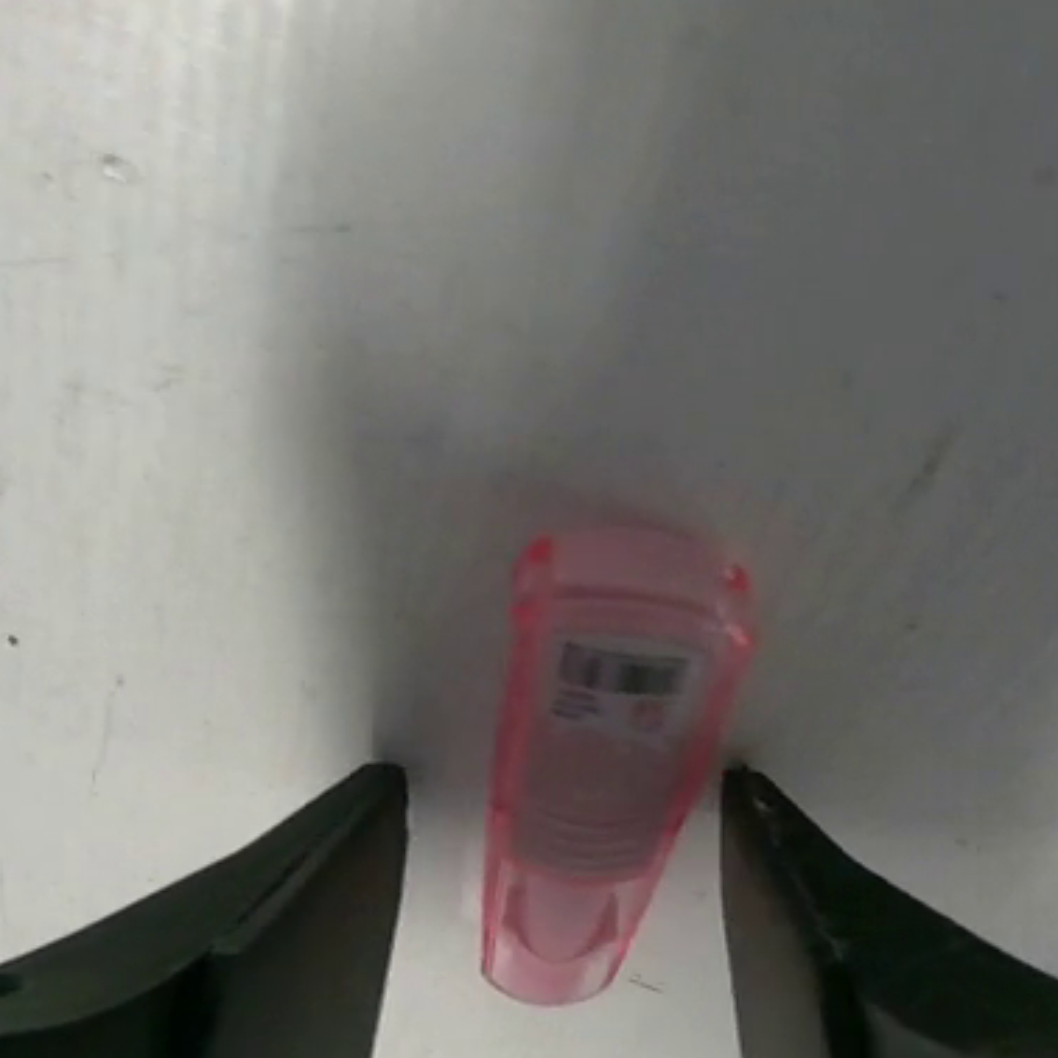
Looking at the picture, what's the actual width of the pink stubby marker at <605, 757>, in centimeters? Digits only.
3
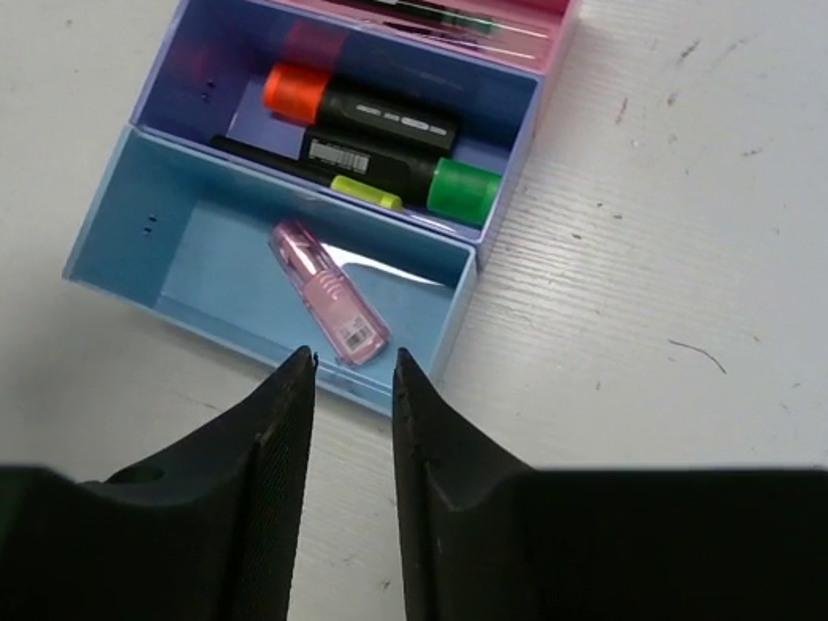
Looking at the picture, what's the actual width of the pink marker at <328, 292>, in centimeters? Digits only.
3
